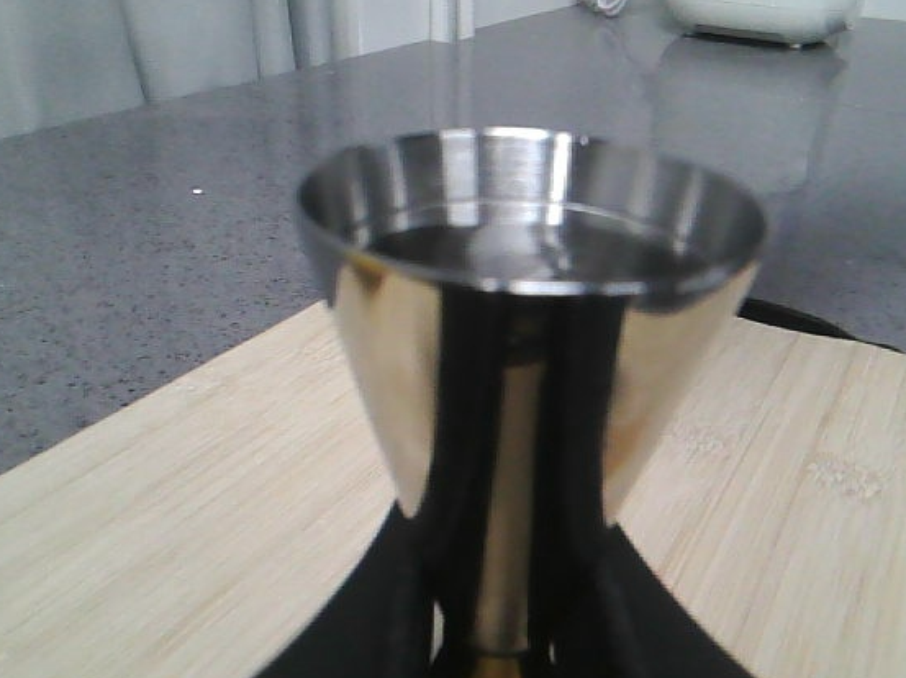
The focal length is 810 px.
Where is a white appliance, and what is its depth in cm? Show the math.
Position in the image: (793, 7)
Edges: (670, 6), (860, 6)
Size in the image = 860 − 670 = 190 px
Real size ≈ 20.3 cm
Depth = focal length × real size / size in the image = 810 × 20.3 / 190 = 86.5 cm
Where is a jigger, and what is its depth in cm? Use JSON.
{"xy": [531, 285], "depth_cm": 6.2}
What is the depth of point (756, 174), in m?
0.517
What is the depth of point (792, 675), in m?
0.170
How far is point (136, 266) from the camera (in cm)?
35.8
